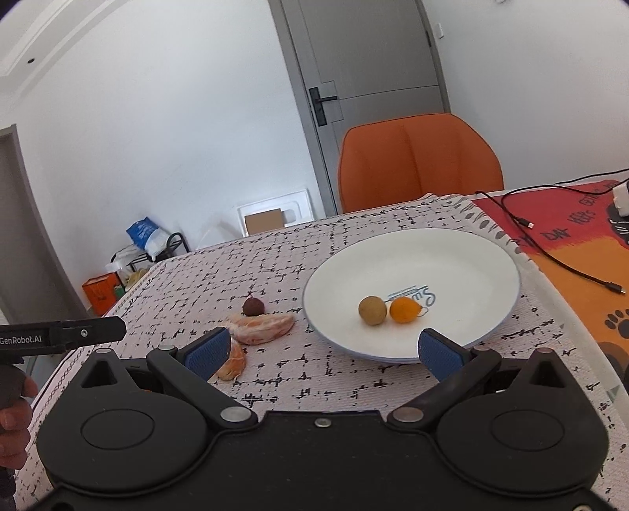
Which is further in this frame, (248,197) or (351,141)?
(248,197)

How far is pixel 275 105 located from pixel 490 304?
167.2 centimetres

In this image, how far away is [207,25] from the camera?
4.207ft

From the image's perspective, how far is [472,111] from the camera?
1217 millimetres

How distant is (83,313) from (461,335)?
121.14 inches

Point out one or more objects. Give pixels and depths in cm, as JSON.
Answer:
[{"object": "small orange kumquat-like fruit", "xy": [405, 310], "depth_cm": 25.2}, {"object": "tan-brown round fruit", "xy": [372, 310], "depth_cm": 25.8}, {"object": "round white ceramic plate", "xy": [491, 251], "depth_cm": 26.8}]

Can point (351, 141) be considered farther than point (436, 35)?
No

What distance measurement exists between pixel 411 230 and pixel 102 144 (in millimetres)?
2293

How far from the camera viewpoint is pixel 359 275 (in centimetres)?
33.1

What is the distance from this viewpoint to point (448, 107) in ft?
4.872

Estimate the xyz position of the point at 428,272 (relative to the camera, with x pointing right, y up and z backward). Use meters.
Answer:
(0.118, -0.015, -0.313)

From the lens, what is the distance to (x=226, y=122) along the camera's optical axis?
1.588 meters

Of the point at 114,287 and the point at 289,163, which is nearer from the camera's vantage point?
the point at 289,163

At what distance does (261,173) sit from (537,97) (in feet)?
5.000

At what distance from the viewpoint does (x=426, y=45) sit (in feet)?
4.341

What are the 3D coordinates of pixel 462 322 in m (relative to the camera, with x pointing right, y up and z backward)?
(0.122, -0.056, -0.234)

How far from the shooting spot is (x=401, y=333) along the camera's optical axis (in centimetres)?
25.0

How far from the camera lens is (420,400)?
61 mm
